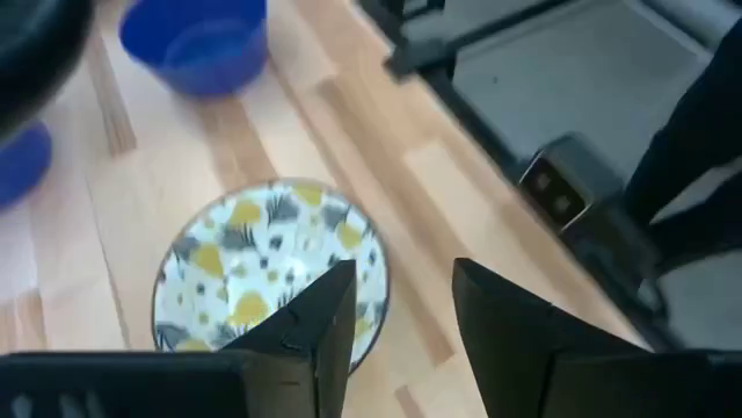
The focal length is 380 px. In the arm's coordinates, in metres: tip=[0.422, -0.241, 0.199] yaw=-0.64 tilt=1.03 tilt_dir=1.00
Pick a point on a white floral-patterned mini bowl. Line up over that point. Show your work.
White floral-patterned mini bowl: at (267, 238)
Spot straight below the gripper: (418, 393)
Gap right in the image ≈ -0.088 m
Gap up in the image ≈ 0.082 m
Image right, in the arm's axes = (cos(yaw), sin(yaw)) = (cos(-0.64), sin(-0.64)) = (0.802, -0.597)
Image up, in the arm's axes = (-sin(yaw), cos(yaw)) = (0.597, 0.802)
Move = gap right × image right + gap up × image up = -0.088 × (0.802, -0.597) + 0.082 × (0.597, 0.802) = (-0.022, 0.118) m
Goal = tip + move = (0.422, -0.241) + (-0.022, 0.118) = (0.400, -0.123) m
Length of the move = √((-0.022)² + 0.118²) = 0.120 m
Lined up before the move (within 0.02 m)? 0.120 ≥ 0.02, so no
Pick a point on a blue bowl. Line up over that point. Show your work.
Blue bowl: at (197, 40)
Spot straight below the gripper: (418, 393)
Gap right in the image ≈ -0.180 m
Gap up in the image ≈ 0.284 m
Image right, in the arm's axes = (cos(yaw), sin(yaw)) = (cos(-0.64), sin(-0.64)) = (0.802, -0.597)
Image up, in the arm's axes = (-sin(yaw), cos(yaw)) = (0.597, 0.802)
Move = gap right × image right + gap up × image up = -0.180 × (0.802, -0.597) + 0.284 × (0.597, 0.802) = (0.025, 0.335) m
Goal = tip + move = (0.422, -0.241) + (0.025, 0.335) = (0.447, 0.094) m
Length of the move = √(0.025² + 0.335²) = 0.336 m
Lined up before the move (within 0.02 m)? 0.336 ≥ 0.02, so no
